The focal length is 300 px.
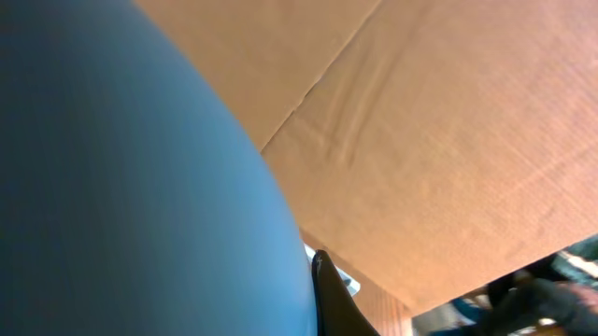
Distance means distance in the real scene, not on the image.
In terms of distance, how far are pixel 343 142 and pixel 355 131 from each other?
2.4 cm

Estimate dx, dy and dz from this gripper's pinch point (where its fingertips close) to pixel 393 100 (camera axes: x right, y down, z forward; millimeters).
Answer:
(121, -116, 281)

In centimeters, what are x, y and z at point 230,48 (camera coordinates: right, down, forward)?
(-8.6, -15.5, 39.6)

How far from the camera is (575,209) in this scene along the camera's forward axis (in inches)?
15.14

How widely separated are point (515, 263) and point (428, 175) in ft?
0.656

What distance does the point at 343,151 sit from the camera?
42.8 centimetres

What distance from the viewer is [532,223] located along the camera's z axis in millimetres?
409

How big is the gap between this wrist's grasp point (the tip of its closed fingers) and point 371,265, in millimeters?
465

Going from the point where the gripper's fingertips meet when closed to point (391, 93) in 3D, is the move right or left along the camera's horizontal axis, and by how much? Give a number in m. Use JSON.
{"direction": "right", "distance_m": 0.117}

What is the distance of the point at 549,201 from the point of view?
1.270 feet

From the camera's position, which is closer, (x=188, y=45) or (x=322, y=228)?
(x=188, y=45)

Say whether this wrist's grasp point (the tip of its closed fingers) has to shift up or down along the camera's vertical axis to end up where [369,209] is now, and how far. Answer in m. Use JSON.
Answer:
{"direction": "down", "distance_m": 0.032}

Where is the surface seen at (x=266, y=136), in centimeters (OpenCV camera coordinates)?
(-4.3, -4.3, 44.8)

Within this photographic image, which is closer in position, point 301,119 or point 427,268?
point 301,119

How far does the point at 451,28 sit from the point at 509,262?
0.353 metres

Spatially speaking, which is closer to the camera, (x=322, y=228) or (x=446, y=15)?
(x=446, y=15)

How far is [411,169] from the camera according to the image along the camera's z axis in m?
0.415

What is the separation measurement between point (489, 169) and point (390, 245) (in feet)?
0.612

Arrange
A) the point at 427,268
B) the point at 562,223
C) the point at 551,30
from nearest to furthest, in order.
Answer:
1. the point at 551,30
2. the point at 562,223
3. the point at 427,268

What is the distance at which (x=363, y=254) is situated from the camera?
1.683 feet

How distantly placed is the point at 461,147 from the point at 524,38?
13.4cm

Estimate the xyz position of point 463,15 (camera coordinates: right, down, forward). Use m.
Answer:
(0.175, -0.157, 0.313)

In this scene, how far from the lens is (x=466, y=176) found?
399 mm

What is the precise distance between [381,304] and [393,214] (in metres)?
0.171

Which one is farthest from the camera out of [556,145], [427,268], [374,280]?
[374,280]

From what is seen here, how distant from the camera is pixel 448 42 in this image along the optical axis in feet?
1.081

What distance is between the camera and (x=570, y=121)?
337 mm
